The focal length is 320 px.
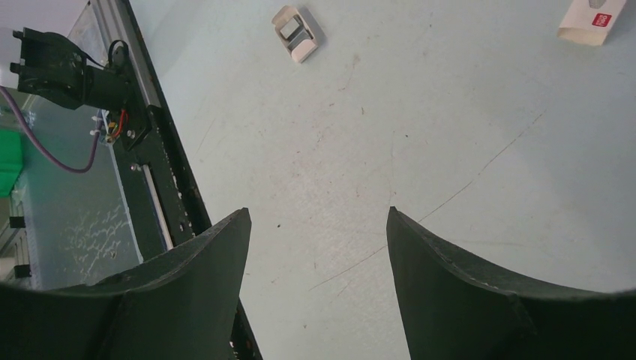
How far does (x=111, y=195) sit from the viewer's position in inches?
21.69

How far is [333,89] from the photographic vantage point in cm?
34.4

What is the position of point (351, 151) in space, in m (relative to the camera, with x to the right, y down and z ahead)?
(0.031, -0.029, 0.325)

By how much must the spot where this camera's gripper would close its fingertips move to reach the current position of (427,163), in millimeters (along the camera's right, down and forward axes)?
(96, -31, 135)

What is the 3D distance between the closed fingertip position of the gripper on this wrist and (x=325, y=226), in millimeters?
185

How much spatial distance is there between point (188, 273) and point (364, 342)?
0.263 meters

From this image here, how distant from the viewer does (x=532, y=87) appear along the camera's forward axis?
9.79 inches

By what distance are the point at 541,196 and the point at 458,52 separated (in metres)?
0.137

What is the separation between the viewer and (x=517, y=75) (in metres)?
0.255

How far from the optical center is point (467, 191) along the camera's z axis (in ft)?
0.872

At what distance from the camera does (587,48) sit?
0.233m

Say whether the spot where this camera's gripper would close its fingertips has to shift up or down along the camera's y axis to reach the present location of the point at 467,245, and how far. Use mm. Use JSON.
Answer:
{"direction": "down", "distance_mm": 36}

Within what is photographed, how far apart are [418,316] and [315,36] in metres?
0.334

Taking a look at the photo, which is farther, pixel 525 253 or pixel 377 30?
pixel 377 30

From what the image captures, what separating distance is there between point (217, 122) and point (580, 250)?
405 millimetres

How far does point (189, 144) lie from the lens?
1.519ft

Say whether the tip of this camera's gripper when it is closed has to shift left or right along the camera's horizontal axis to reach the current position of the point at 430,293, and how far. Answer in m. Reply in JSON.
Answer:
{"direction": "right", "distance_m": 0.033}

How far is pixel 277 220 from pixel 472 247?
0.201 m

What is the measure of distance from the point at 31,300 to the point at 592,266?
290 millimetres

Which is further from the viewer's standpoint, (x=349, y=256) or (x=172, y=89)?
(x=172, y=89)

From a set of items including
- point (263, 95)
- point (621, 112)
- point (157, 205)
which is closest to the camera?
point (621, 112)

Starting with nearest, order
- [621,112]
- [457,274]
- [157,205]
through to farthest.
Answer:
[457,274] < [621,112] < [157,205]

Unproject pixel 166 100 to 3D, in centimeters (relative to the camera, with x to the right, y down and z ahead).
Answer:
(-24.0, -12.5, 50.2)

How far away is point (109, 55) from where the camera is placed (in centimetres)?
57.2

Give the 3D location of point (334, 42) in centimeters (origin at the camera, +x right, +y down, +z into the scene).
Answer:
(1.4, -14.9, 34.9)

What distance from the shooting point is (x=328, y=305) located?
1.054ft

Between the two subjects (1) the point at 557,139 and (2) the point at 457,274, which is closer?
(2) the point at 457,274
